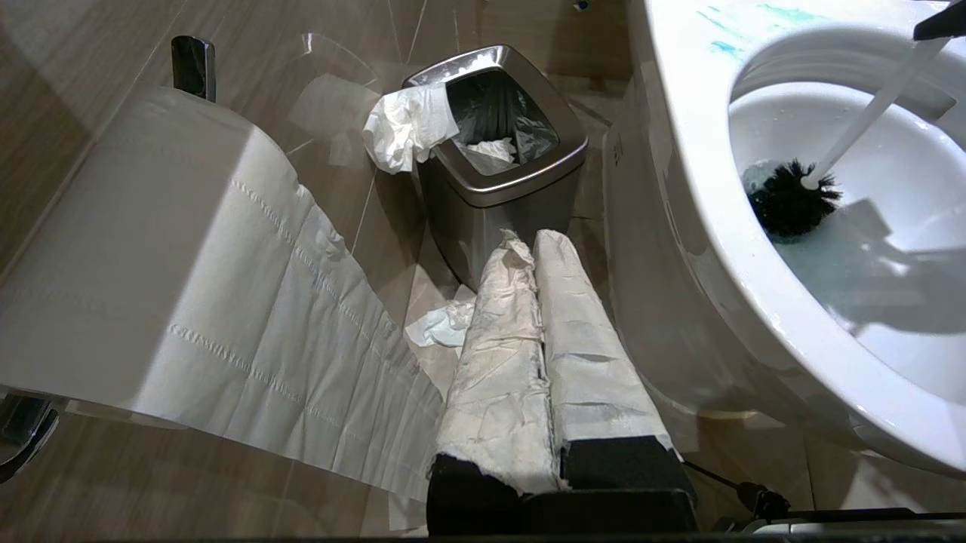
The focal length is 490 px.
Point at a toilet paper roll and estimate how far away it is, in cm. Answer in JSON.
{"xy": [143, 249], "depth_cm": 15.0}
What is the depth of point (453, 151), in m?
0.587
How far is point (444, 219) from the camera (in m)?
0.657
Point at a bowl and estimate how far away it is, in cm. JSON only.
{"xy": [679, 151], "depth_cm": 42.0}
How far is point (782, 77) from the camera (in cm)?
51.7
